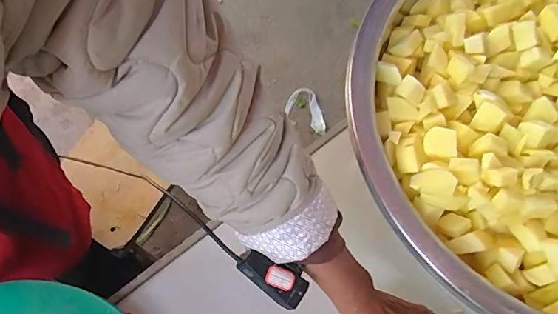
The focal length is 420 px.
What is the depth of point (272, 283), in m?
0.401
